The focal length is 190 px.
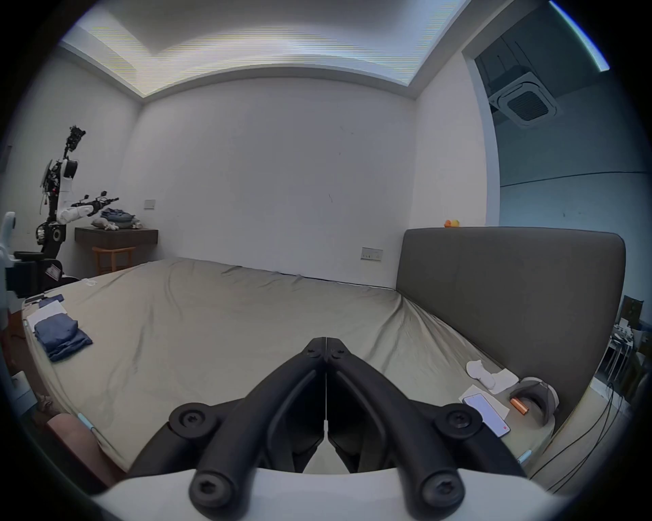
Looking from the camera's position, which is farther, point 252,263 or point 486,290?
point 252,263

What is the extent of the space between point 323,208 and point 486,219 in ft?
3.648

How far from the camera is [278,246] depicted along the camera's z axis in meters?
1.483

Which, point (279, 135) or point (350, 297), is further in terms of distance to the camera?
point (279, 135)

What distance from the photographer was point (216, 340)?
1.623 feet

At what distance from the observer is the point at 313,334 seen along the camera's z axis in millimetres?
651

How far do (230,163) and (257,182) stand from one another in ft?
1.071

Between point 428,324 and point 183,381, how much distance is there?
38.15 inches

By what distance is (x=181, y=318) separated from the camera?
55.4 centimetres

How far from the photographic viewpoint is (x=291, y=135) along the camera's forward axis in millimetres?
1364

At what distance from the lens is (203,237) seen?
143.4 centimetres

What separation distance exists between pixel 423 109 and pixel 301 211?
145.3 cm

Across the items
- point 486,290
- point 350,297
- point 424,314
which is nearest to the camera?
point 486,290

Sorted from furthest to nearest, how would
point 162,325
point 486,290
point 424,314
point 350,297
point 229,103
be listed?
point 229,103 > point 350,297 > point 424,314 > point 486,290 > point 162,325

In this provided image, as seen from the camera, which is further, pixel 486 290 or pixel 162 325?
pixel 486 290

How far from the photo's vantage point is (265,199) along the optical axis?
4.683ft

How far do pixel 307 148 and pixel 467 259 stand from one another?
4.489 feet

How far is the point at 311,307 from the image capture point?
0.906 m

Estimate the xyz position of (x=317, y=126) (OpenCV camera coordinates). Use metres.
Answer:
(-0.068, -1.129, 1.364)

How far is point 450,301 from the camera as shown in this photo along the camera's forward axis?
81.7cm

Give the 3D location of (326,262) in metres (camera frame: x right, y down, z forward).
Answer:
(0.003, 0.012, 1.518)

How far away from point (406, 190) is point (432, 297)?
0.938 m

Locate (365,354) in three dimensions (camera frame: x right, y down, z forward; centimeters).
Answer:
(12.5, 29.3, 55.5)
